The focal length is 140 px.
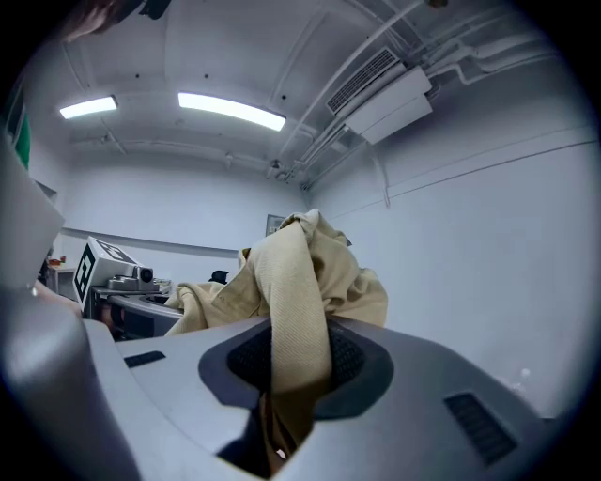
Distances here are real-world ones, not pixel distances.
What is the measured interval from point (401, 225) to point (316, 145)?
1653 millimetres

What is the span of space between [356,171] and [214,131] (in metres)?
2.362

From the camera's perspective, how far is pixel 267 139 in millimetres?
2005

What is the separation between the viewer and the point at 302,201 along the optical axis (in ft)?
9.912

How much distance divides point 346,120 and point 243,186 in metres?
2.025

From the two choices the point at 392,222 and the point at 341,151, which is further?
the point at 341,151

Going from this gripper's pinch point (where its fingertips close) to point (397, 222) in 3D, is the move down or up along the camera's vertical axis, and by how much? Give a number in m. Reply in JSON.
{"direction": "up", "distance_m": 0.290}

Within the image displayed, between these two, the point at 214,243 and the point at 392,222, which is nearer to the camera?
the point at 392,222

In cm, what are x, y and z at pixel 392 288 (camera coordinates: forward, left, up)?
(133.7, -101.0, -49.2)

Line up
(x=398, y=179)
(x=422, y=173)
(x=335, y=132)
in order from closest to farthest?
(x=422, y=173) < (x=398, y=179) < (x=335, y=132)

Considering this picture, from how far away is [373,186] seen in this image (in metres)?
1.687

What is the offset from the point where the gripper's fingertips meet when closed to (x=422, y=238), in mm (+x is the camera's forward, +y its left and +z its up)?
(1030, -1206, 106)

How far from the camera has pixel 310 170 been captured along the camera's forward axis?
8.590ft

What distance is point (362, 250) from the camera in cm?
177.3

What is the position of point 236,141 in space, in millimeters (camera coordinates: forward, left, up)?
(1993, 1087, 1747)

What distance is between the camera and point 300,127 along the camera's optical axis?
169.0cm

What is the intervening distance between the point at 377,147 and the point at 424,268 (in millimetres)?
1686

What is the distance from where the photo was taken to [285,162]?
7.876 feet

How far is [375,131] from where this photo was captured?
1.288m

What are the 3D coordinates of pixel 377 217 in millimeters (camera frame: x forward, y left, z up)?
(1619, -960, 324)

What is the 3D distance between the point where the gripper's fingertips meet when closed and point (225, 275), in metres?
2.122

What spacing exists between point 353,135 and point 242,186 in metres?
2.142

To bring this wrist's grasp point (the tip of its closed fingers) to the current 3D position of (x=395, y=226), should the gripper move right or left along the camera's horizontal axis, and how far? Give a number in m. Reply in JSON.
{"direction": "right", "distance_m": 1.077}

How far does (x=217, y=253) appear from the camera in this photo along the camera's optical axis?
2.290 m

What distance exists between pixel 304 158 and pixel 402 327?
2.715 meters

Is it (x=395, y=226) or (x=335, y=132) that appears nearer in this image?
(x=395, y=226)

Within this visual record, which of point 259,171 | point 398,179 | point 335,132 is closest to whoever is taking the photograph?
point 398,179
